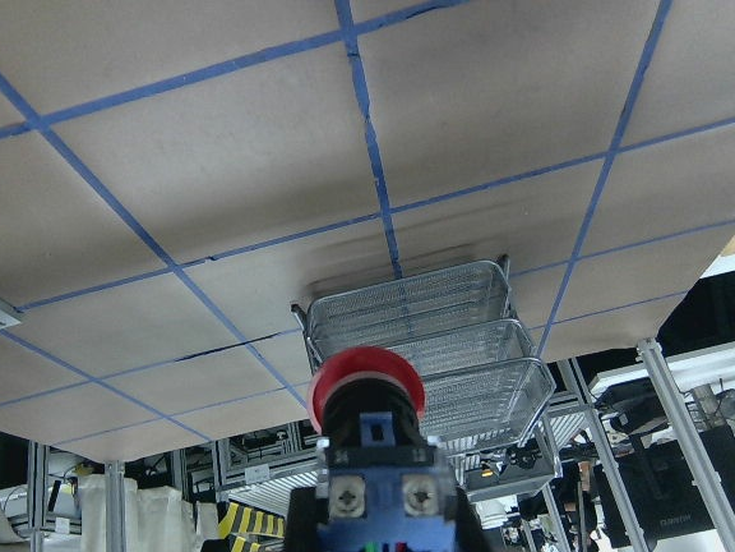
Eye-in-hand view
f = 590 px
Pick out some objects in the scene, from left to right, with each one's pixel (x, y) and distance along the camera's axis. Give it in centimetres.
1. metal wire basket rack: [474, 345]; 77.5 cm
2. metal shelving rack: [486, 387]; 76.2 cm
3. metal wire basket rack: [499, 404]; 81.0 cm

